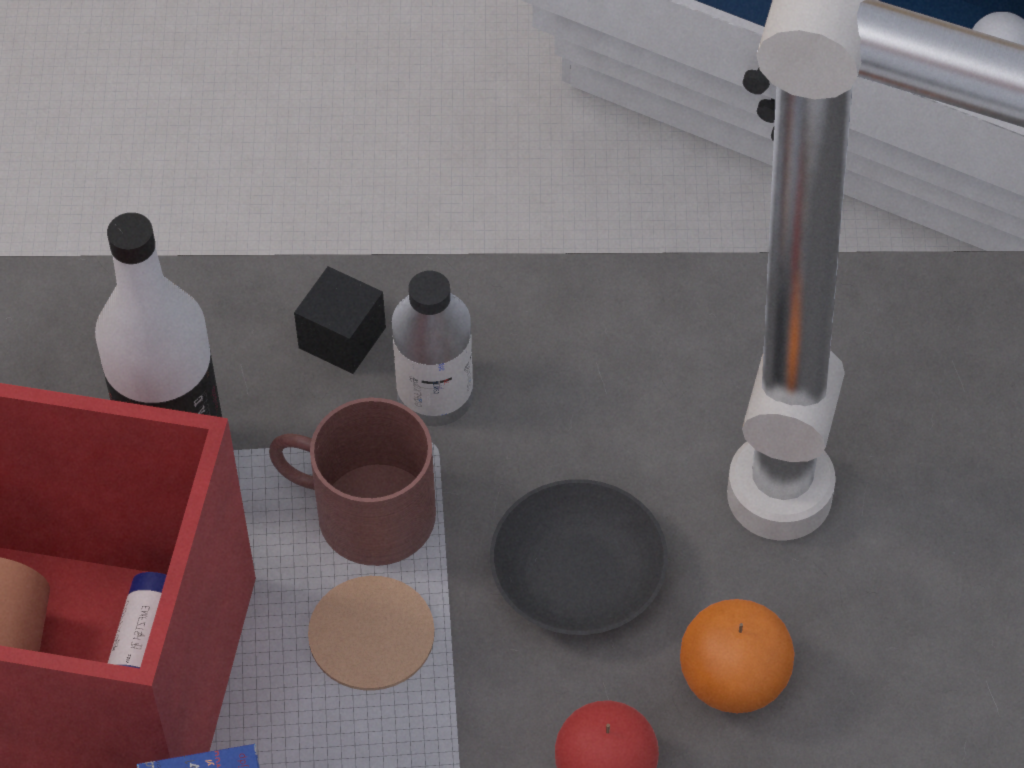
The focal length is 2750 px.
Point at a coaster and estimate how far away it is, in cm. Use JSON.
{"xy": [371, 633], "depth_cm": 197.6}
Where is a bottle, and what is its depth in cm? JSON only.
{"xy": [433, 351], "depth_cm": 199.3}
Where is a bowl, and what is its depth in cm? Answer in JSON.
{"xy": [578, 557], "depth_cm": 201.0}
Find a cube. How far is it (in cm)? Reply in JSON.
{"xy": [340, 319], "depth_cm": 207.1}
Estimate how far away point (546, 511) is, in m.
2.018
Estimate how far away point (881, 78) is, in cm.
158.5
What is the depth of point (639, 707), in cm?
194.9
